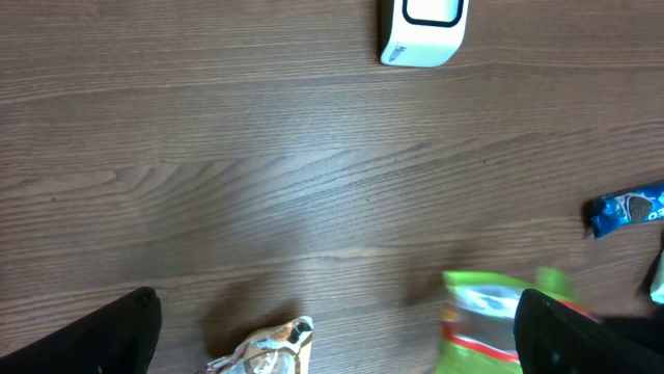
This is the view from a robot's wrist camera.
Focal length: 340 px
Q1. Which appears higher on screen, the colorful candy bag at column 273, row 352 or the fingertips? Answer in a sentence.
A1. The fingertips are higher in the picture.

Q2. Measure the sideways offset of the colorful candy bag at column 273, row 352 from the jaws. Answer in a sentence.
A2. To line the gripper up with the colorful candy bag at column 273, row 352, it needs to move 2.4 in left.

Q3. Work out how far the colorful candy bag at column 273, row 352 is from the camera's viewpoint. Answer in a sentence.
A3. The colorful candy bag at column 273, row 352 sits 13.4 in from the camera.

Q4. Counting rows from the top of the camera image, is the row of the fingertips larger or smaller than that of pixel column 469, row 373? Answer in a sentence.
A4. The row number is smaller for the fingertips.

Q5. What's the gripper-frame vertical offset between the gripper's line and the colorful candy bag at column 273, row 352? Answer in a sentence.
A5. The TCP, moving up or down in the tool frame to center on the colorful candy bag at column 273, row 352, needs to go 9.0 in down.

